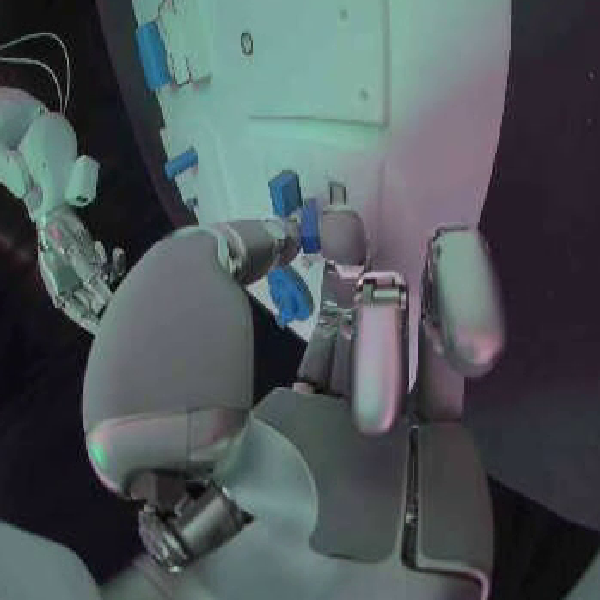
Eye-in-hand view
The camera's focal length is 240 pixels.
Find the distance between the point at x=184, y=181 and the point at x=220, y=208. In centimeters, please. 8.0 centimeters
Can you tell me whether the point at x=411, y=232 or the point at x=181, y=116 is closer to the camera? The point at x=411, y=232
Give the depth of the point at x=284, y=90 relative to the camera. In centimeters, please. 11.2 centimeters
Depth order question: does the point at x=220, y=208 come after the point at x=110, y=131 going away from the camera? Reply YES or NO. NO
